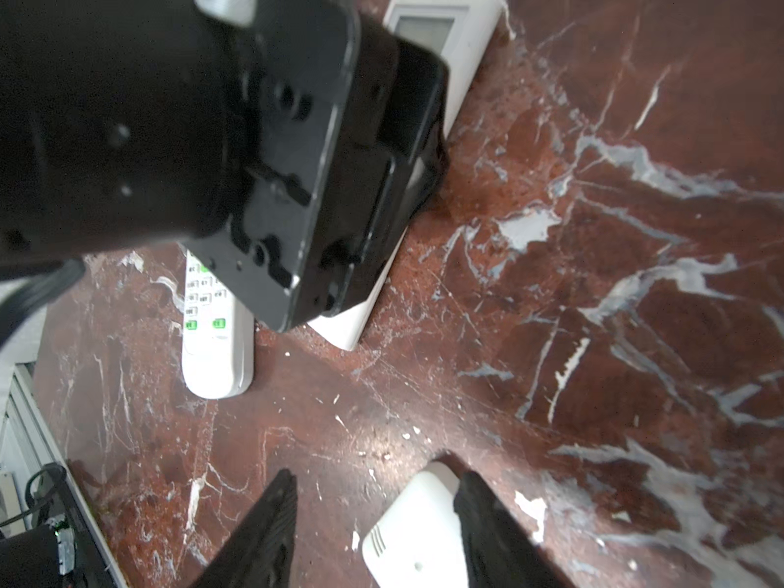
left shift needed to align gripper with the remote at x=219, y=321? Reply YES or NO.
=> YES
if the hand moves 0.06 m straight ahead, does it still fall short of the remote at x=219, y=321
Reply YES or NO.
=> YES
